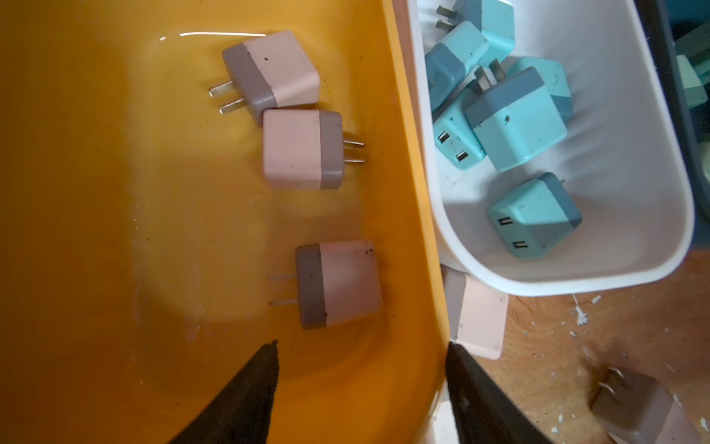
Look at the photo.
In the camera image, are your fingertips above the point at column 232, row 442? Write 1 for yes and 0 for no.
1

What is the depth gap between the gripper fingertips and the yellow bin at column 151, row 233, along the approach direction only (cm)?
roughly 6.0 centimetres

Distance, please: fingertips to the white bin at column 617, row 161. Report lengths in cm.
roughly 20.9 centimetres

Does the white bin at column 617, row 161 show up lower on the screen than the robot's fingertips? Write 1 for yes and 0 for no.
0

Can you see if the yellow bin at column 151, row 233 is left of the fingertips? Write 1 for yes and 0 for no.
1

